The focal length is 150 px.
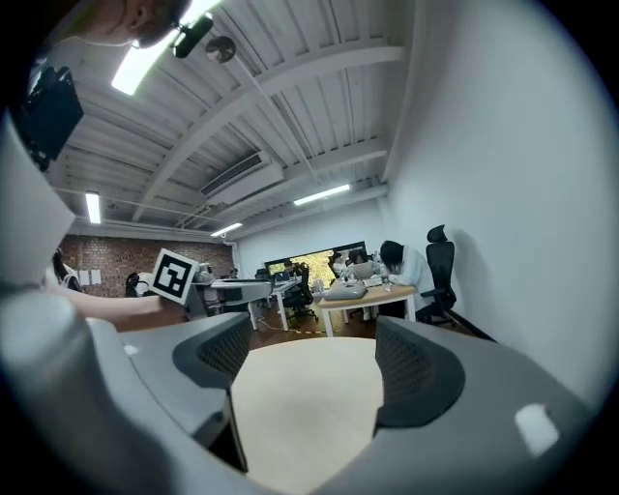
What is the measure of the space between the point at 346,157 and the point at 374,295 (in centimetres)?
222.5

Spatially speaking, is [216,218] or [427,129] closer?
[427,129]

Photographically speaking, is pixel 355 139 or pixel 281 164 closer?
pixel 355 139

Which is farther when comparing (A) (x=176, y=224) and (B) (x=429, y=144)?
(A) (x=176, y=224)

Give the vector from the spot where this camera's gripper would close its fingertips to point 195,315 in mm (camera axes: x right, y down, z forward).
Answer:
(-151, 41, 51)

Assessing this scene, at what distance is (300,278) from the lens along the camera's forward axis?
3.22m

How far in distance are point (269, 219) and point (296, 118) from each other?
2868 millimetres

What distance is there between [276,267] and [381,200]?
12.394ft

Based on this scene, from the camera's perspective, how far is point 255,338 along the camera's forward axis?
206.9 cm

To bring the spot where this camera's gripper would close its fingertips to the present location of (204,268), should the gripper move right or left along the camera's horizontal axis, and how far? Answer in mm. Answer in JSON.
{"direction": "left", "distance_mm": 172}

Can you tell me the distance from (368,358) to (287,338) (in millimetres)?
1926

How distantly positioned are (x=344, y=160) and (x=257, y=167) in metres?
1.43

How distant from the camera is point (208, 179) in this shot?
2.24 metres

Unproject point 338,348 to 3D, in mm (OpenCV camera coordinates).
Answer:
(109, 425, 533)

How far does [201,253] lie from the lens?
4101 mm

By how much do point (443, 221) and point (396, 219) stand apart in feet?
6.10

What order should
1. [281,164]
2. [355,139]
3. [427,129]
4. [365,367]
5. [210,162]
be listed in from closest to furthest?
[365,367]
[427,129]
[210,162]
[355,139]
[281,164]

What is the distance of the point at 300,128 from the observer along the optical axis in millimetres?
1724

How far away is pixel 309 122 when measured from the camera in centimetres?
165.4

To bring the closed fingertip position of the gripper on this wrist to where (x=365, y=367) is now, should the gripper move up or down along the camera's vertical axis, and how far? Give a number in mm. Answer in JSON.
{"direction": "down", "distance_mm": 346}

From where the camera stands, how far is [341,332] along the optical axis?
1875mm

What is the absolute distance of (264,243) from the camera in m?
4.87

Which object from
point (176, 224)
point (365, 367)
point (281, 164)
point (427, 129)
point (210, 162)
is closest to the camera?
point (365, 367)

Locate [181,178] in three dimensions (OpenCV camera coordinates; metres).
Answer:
(-2.297, -1.200, 1.935)

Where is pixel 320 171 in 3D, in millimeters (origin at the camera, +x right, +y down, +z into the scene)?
(157, -1337, 2447)

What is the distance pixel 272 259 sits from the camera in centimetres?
482.5

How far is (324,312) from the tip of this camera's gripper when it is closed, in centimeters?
118.0
